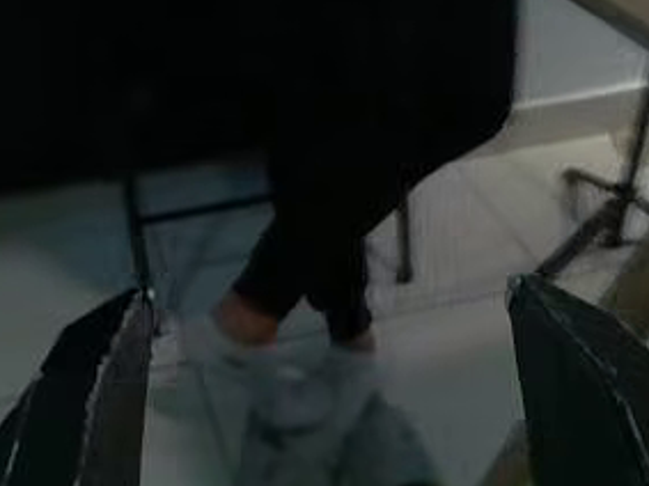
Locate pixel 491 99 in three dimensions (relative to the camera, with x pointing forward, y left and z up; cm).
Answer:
(94.1, -16.7, 14.6)

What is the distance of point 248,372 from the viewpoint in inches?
45.17

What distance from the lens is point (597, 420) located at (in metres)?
0.088

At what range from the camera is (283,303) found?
1.026 m

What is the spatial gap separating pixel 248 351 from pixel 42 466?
1101 mm

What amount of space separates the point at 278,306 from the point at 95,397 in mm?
944

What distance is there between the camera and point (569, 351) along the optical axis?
97mm

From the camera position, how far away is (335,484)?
1067mm

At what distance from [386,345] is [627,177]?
1.461 feet

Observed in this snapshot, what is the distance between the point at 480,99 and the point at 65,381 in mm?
884

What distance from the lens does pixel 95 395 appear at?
3.28 inches

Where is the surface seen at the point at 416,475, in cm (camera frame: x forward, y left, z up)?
(104.3, -9.9, -25.5)

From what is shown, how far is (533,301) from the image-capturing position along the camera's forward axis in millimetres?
110

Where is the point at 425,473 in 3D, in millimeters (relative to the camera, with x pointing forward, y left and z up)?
(1049, -110, -254)

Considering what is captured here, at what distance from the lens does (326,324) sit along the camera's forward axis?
118.6 cm

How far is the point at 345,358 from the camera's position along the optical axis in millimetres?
1154
